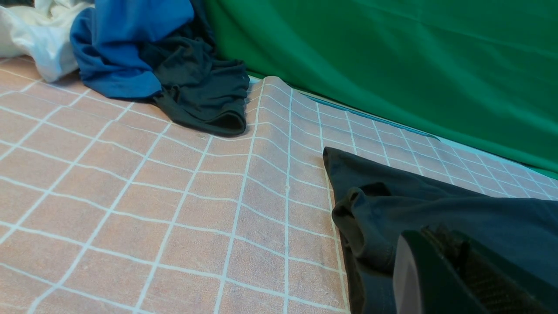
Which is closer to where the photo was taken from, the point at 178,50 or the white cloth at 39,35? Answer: The white cloth at 39,35 is closest.
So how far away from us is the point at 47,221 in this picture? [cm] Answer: 28.0 cm or so.
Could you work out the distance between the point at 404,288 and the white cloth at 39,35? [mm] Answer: Roughly 446 mm in a straight line.
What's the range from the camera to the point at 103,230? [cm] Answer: Depth: 29.0 cm.
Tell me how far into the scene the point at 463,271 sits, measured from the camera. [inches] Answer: 3.8 in.
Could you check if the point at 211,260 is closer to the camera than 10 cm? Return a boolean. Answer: false
